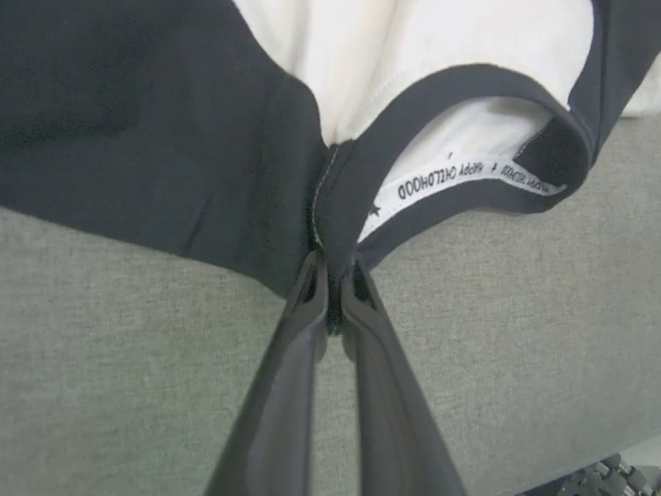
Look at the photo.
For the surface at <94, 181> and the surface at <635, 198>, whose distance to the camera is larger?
the surface at <635, 198>
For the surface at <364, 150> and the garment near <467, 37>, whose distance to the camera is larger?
the garment near <467, 37>
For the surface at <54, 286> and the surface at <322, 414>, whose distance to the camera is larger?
the surface at <322, 414>
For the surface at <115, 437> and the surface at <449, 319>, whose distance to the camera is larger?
the surface at <449, 319>
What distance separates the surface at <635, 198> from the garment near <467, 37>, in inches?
6.3 inches
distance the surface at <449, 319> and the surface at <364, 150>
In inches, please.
3.6 inches
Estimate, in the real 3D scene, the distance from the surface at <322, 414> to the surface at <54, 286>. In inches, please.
4.4 inches
